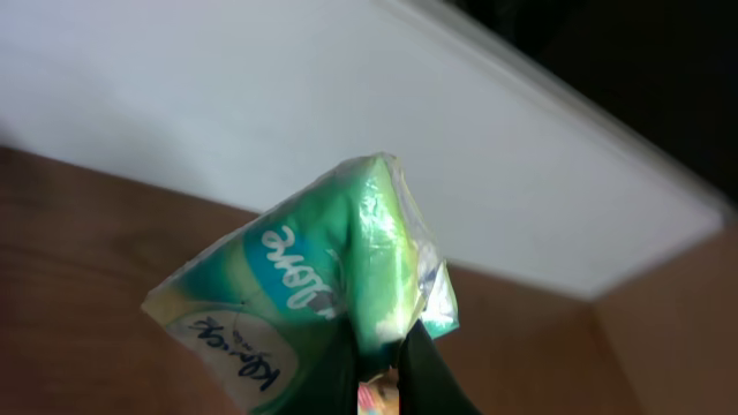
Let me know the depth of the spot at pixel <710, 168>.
About 67.8 centimeters
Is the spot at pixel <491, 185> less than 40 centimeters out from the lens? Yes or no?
No
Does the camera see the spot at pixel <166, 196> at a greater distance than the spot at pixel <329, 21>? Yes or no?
Yes
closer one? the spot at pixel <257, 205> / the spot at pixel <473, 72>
The spot at pixel <473, 72>
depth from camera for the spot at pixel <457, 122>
About 50.2 centimeters
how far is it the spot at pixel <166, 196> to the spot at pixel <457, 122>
About 40.9 centimeters
